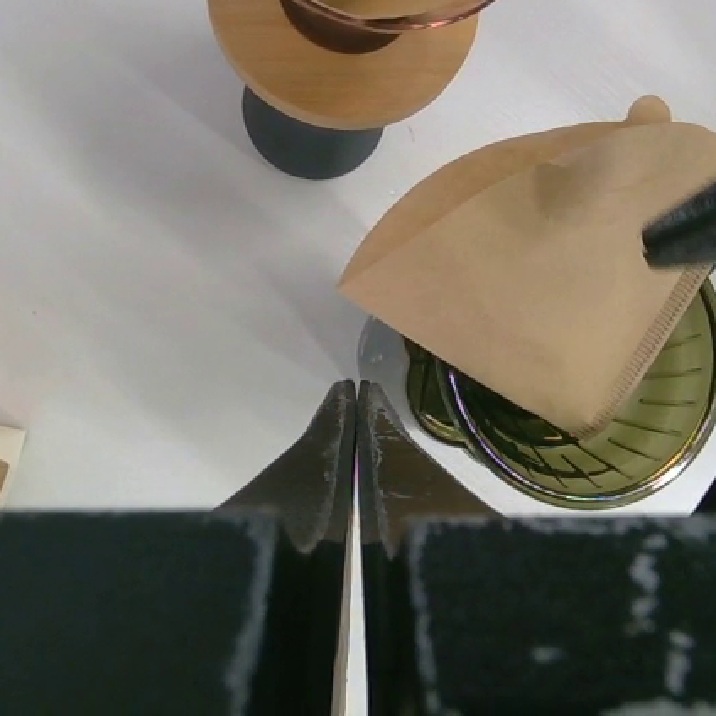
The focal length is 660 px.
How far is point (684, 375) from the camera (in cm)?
24.2
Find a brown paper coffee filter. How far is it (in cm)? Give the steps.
Position in the image: (526, 286)
Edge pixels: (464, 372), (613, 131)
Size in the image = √((613 − 464)² + (372 − 131)²) = 283 px
Actual size ≈ 8.7 cm
Depth = focal length × actual size ÷ size in the image = 660 × 8.7 ÷ 283 = 20.3 cm
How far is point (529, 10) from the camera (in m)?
0.457
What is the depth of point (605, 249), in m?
0.206
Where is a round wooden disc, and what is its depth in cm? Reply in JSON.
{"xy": [331, 90], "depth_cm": 28.3}
